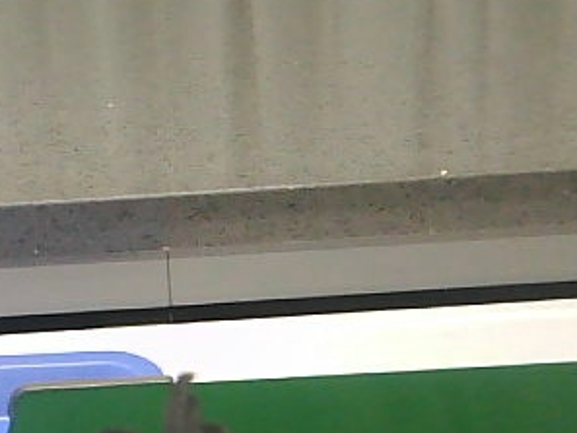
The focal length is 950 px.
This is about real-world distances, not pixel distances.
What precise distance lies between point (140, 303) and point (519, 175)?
0.834 feet

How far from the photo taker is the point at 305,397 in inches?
17.58

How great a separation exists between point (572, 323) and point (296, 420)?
0.880ft

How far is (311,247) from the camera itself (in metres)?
0.63

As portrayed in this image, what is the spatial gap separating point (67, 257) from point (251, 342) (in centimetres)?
13.2

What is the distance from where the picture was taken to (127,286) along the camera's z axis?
624 millimetres

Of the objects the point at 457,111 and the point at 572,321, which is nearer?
the point at 572,321

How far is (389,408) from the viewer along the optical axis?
43.8 cm

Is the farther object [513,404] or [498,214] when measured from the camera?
[498,214]

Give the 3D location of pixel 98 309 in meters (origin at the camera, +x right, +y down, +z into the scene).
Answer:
(-0.128, 0.063, 0.629)

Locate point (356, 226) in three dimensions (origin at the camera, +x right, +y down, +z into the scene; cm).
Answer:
(4.3, 0.6, 62.4)

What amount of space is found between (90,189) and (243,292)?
0.12 metres

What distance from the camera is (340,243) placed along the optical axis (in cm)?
62.9

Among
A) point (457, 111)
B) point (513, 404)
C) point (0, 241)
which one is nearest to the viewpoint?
point (513, 404)

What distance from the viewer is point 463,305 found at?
0.66 m

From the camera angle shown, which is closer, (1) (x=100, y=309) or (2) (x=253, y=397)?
(2) (x=253, y=397)

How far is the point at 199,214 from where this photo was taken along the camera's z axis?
0.61m

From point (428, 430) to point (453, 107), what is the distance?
14.42 inches

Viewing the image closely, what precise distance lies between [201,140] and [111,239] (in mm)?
116

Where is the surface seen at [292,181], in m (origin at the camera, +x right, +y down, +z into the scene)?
(0.002, -0.022, 0.612)

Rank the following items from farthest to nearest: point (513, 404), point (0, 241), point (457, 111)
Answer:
point (457, 111)
point (0, 241)
point (513, 404)

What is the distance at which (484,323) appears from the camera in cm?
63.5

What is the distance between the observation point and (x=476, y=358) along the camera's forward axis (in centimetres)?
59.7
